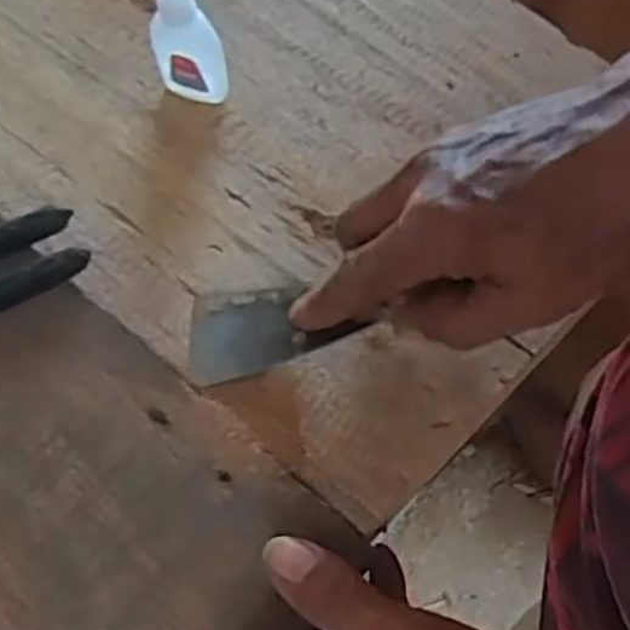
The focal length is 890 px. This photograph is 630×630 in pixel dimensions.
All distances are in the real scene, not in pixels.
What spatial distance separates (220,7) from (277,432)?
0.805 feet

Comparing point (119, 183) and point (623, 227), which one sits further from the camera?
point (119, 183)

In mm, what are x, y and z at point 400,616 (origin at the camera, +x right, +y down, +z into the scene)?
(32, 112, 319)

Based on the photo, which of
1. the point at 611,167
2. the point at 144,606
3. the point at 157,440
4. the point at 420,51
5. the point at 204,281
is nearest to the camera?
the point at 611,167

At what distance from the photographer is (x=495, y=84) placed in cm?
47.3

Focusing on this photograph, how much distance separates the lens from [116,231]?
439 millimetres

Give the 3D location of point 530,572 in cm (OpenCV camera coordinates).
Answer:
(30.9, 36.9, 122.3)

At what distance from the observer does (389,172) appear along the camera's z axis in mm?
449

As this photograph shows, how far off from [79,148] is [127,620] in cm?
23.8

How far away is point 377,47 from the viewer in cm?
48.8

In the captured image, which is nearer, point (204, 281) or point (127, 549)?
point (127, 549)

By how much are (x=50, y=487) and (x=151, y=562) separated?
0.183 feet

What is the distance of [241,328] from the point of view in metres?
0.41

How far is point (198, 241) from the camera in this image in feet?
1.43

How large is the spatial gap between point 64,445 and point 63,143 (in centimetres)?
16.3

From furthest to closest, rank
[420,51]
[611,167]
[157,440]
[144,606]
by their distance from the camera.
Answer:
1. [420,51]
2. [157,440]
3. [144,606]
4. [611,167]

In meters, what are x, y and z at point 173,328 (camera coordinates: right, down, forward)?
(-0.064, 0.007, 0.412)

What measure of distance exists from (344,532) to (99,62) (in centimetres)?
27.9

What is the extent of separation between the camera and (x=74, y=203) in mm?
447

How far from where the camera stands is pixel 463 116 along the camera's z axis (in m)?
0.47

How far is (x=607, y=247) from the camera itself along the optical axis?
1.024 ft

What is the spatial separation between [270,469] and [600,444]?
0.17m

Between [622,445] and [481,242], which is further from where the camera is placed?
[622,445]
